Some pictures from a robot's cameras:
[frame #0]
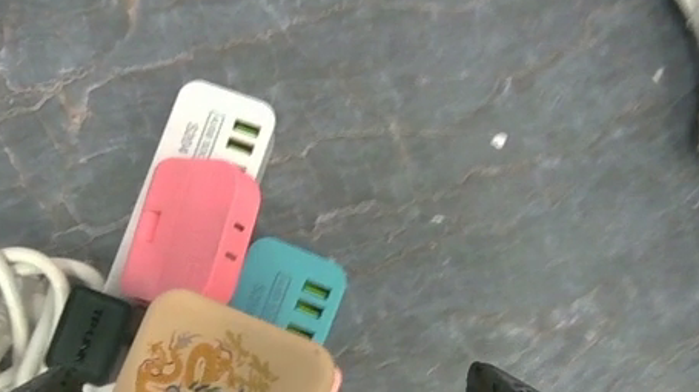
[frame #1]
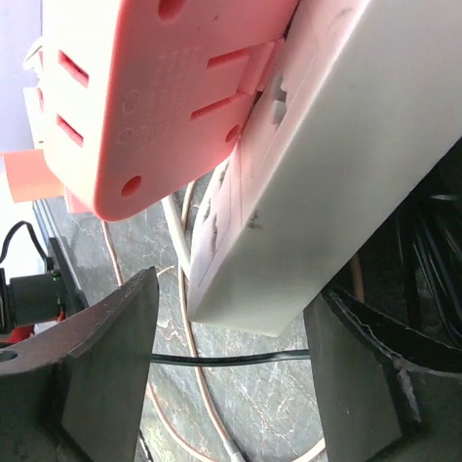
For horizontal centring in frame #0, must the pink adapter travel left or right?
Right
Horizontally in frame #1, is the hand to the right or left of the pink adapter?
Right
